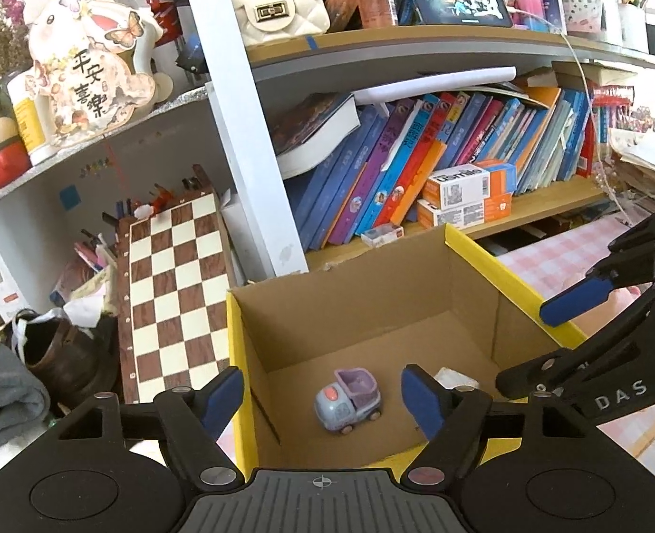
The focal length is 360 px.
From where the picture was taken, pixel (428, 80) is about 341 mm away.
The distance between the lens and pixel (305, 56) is 420 mm.
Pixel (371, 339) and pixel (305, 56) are 377 mm apart.
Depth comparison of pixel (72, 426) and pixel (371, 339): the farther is pixel (371, 339).
